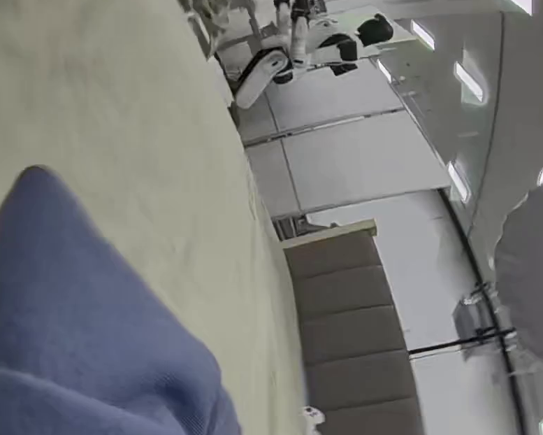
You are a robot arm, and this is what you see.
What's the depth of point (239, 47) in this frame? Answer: 473.2 cm
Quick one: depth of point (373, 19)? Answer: 259.6 cm
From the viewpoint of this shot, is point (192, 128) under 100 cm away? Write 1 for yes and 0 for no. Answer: 1
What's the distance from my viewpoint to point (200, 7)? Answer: 136.1 cm
